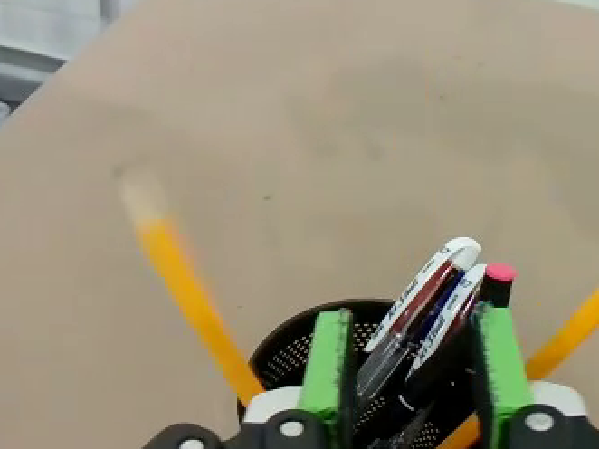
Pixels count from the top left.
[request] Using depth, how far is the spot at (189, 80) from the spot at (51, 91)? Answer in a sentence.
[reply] Between the spot at (189, 80) and the spot at (51, 91), the distance is 110 mm.
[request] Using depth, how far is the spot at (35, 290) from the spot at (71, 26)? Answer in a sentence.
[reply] Between the spot at (35, 290) and the spot at (71, 26), the distance is 1957 mm.
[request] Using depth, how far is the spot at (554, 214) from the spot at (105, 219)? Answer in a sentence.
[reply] Between the spot at (554, 214) and the spot at (105, 219), the distance is 284 mm.
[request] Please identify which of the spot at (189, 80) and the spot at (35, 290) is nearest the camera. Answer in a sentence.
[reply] The spot at (189, 80) and the spot at (35, 290) differ in depth, and the closer of them is the spot at (35, 290).
